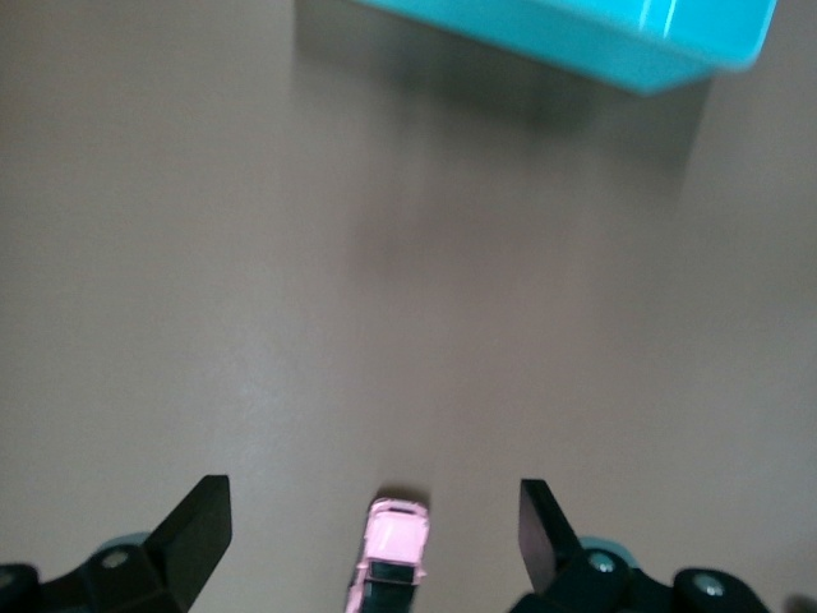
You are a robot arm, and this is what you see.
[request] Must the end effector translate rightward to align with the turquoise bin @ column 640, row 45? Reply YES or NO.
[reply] YES
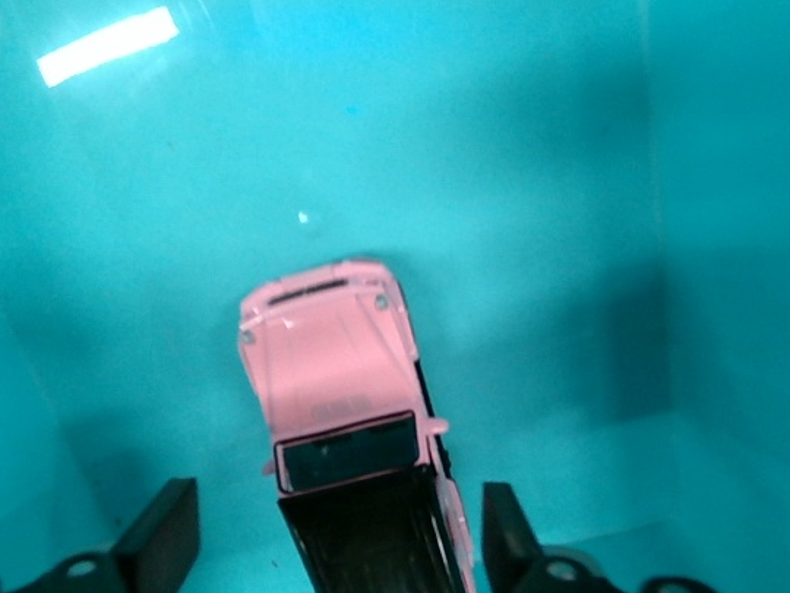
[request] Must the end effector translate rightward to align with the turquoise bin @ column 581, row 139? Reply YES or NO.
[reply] YES
